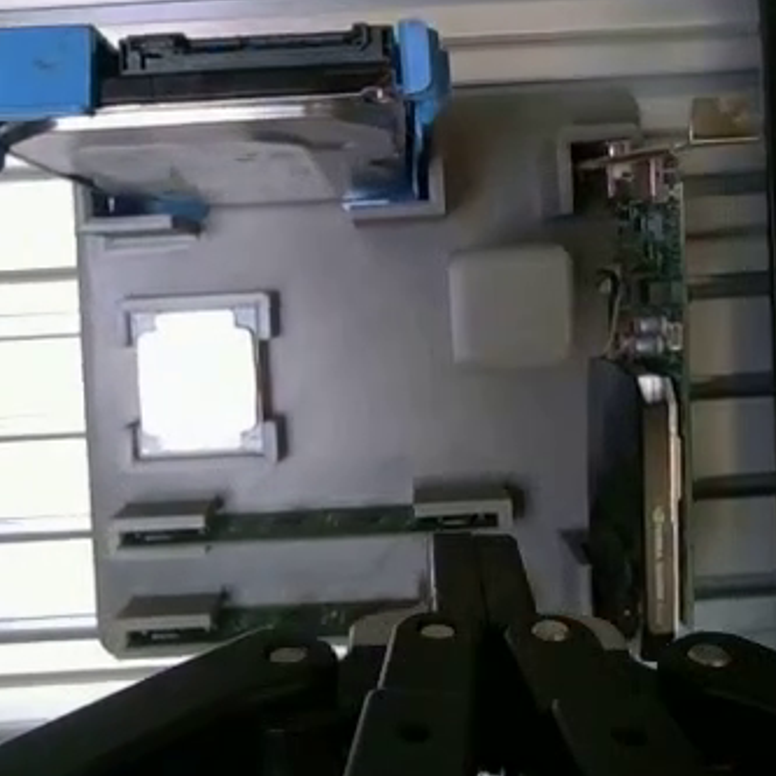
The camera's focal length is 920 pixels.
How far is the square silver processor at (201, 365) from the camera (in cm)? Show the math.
Physical size ≈ 5.9 cm
Edges: (200, 297), (203, 458)
Size in the image = √((203 - 200)² + (458 - 297)²) = 161 px
Distance from the camera = focal length · physical size / size in the image = 920 · 5.9 / 161 = 33.7 cm
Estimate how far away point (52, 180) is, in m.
0.359
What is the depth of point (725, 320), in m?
0.358
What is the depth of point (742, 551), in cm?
35.8
